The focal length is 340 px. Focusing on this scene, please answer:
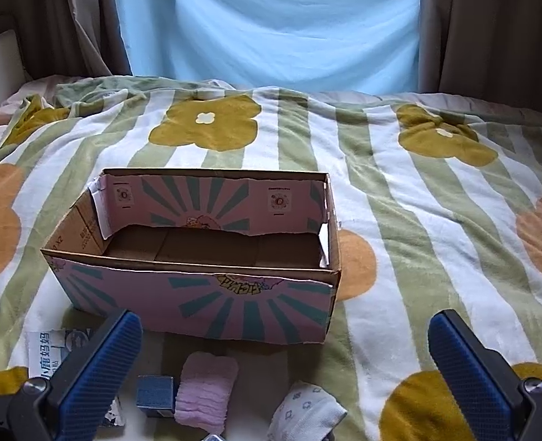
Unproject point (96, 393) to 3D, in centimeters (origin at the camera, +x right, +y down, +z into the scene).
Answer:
(-4.9, 4.8, 7.8)

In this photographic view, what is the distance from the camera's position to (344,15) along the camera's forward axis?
973mm

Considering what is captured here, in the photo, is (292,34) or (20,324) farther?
(292,34)

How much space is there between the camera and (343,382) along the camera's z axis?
1.053 ft

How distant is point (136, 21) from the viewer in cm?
102.1

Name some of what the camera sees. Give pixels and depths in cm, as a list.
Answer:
- folded lilac cloth [206, 390]: 28.6 cm
- rolled sock [308, 420]: 25.8 cm
- open cardboard box [195, 276]: 29.6 cm
- blue cube [154, 394]: 28.3 cm

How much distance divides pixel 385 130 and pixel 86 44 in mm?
940

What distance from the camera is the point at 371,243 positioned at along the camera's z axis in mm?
450

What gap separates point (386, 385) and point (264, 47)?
1.096 meters

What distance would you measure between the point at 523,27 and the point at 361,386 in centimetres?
113.3

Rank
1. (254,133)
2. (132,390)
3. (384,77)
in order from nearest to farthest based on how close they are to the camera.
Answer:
(132,390)
(254,133)
(384,77)

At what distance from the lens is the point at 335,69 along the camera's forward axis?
1.100m

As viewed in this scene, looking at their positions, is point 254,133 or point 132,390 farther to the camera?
point 254,133

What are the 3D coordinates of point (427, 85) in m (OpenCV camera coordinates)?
(0.512, -0.445, 0.980)

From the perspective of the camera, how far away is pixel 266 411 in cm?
30.0

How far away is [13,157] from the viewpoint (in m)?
0.534

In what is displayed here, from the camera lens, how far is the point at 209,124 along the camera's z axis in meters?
0.729

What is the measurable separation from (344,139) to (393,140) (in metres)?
0.110
